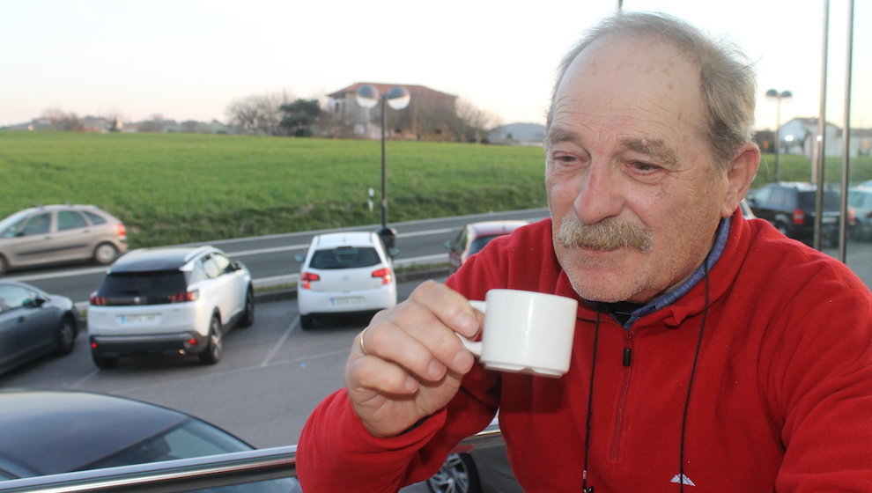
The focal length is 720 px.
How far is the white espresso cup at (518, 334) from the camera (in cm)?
121.3
